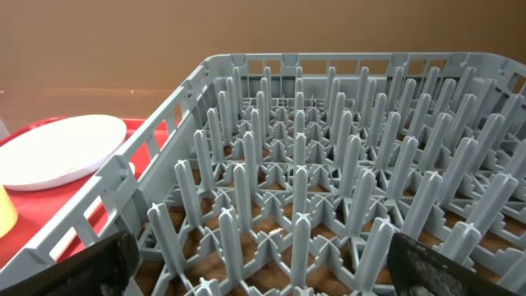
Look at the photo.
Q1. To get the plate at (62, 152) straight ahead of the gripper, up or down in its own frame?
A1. Down.

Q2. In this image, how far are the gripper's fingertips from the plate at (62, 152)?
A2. 44.0 cm.

